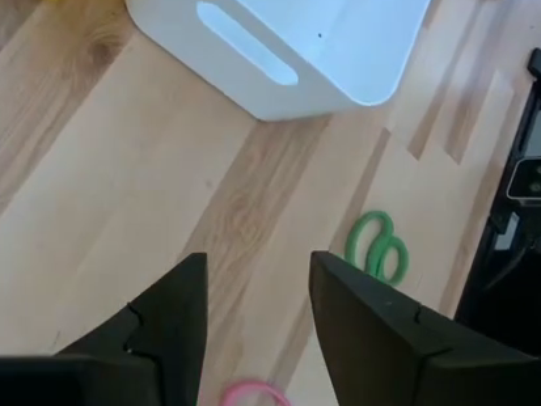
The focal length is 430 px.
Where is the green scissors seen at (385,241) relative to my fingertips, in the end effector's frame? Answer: You'd move 0.104 m to the right, 0.077 m down and 0.181 m forward.
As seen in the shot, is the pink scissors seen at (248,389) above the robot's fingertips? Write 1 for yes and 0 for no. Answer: 0.
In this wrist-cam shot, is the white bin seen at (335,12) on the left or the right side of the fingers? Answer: The answer is right.
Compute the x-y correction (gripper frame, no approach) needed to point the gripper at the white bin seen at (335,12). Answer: The sideways and vertical offset from the gripper's axis to the white bin seen at (335,12) is 0.066 m to the right and 0.078 m up.
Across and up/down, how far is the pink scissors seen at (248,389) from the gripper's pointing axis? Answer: The sideways and vertical offset from the gripper's axis to the pink scissors seen at (248,389) is 0.002 m to the right and 0.138 m down.
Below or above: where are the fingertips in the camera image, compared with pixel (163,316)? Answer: In the camera image, the fingertips are above pixel (163,316).
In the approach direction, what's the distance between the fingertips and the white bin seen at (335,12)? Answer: I'd say 0.227 m.
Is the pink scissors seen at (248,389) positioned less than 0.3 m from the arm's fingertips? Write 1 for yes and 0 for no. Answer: 1
